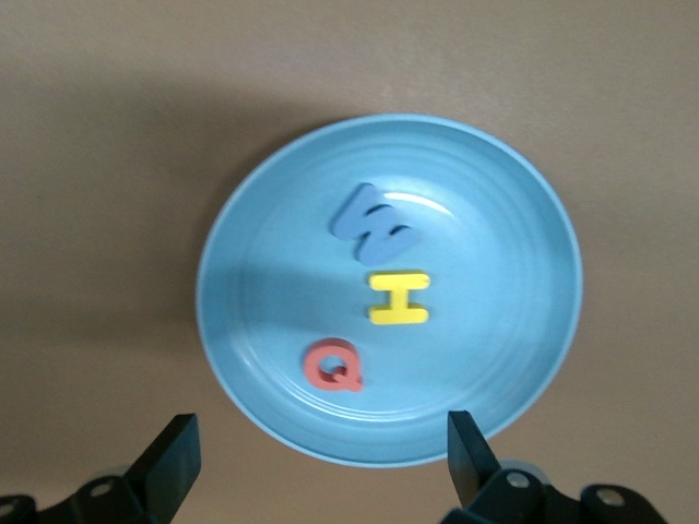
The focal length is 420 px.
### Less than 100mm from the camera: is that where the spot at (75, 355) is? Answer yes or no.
no

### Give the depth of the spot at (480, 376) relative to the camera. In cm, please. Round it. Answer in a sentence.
In this image, the depth of the spot at (480, 376) is roughly 25cm.

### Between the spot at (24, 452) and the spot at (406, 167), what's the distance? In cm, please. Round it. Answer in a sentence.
The real-world distance between the spot at (24, 452) and the spot at (406, 167) is approximately 29cm.

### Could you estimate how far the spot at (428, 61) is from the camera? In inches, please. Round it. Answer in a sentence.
Measured from the camera, the spot at (428, 61) is 8in away.

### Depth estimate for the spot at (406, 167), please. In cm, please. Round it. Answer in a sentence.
The spot at (406, 167) lies at roughly 21cm from the camera.

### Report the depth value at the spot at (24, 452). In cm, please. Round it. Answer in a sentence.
The camera is separated from the spot at (24, 452) by 26cm.

